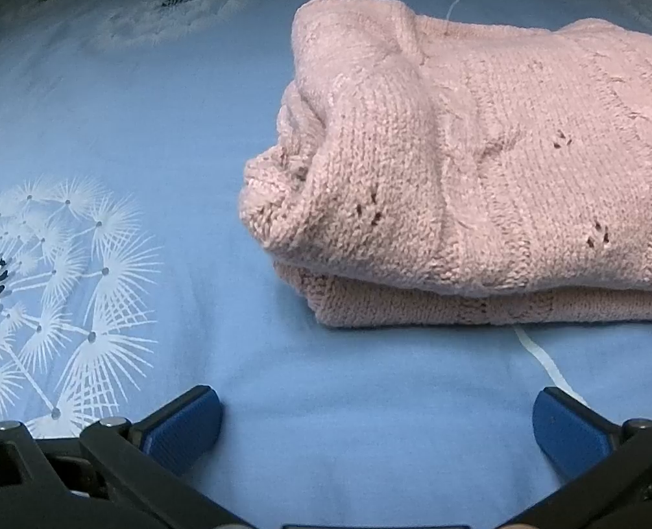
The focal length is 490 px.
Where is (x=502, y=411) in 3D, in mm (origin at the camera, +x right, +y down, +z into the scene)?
(55, 46, 140)

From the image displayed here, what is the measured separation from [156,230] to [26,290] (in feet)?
0.23

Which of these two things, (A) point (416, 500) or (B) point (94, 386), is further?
(B) point (94, 386)

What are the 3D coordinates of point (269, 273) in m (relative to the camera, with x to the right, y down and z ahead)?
(-0.022, 0.003, 0.186)

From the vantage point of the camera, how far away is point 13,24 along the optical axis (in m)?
0.54

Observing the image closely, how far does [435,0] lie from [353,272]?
0.39 meters

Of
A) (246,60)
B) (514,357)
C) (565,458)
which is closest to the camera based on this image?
(565,458)

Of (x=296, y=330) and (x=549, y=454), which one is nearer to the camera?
(x=549, y=454)

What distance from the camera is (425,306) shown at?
0.15 metres

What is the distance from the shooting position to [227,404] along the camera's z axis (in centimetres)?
15.1

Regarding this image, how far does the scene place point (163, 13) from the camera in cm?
43.9

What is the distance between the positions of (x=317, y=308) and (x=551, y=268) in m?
0.07

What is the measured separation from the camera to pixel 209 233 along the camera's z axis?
205 millimetres

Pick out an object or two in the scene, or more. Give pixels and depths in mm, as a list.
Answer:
- pink knitted sweater (508, 165): 153 mm
- blue dandelion-print bedsheet (118, 88): 330 mm

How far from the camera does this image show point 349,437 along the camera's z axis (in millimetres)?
140

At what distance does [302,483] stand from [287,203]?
8.0cm

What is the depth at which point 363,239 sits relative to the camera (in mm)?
124

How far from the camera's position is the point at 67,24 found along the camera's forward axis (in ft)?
1.55
